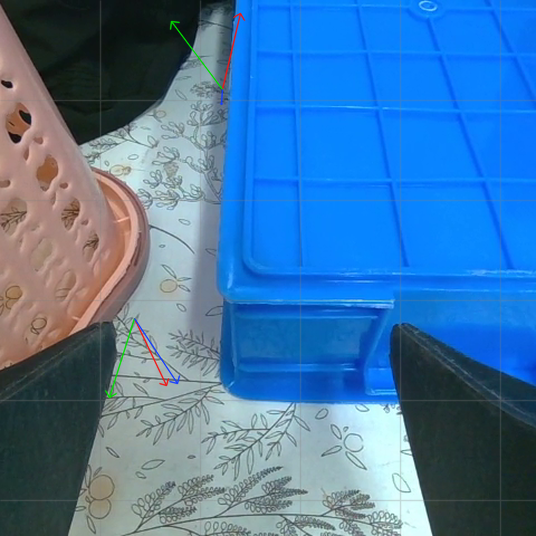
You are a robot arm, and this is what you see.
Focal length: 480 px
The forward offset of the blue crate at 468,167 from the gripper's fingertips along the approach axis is 6.6 centimetres.
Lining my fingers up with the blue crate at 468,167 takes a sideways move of 8.1 centimetres right.
